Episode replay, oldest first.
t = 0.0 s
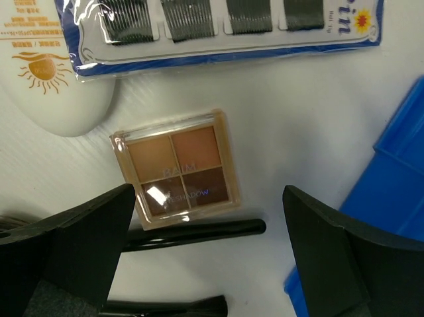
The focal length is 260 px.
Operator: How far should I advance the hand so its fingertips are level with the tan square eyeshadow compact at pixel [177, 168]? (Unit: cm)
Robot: 1.8 centimetres
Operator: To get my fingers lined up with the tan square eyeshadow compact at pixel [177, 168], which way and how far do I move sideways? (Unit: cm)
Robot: 1.9 centimetres to the left
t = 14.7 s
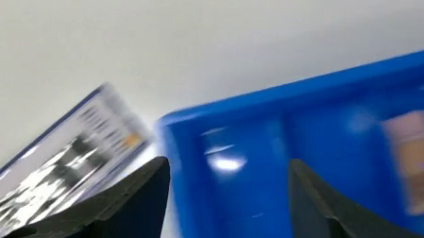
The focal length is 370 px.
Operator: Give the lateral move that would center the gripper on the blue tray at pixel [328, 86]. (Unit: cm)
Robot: 7.1 centimetres to the right
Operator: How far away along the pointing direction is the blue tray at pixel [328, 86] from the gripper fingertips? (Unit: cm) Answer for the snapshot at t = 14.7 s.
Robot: 11.9 centimetres
